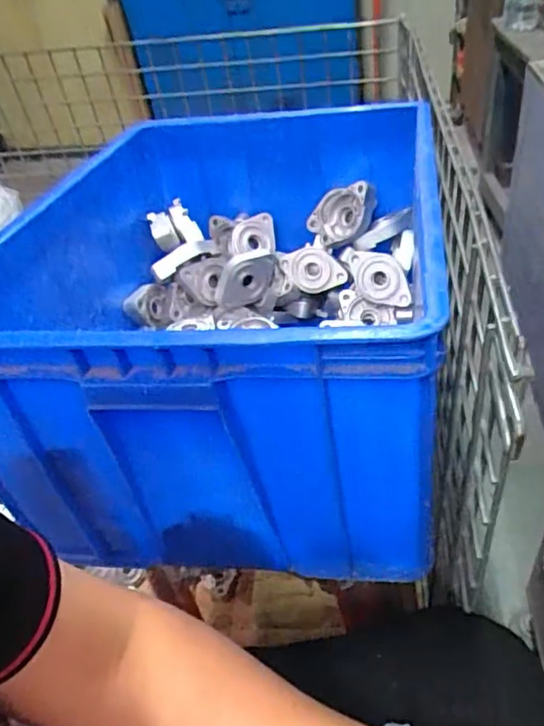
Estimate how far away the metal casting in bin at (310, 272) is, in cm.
82.1
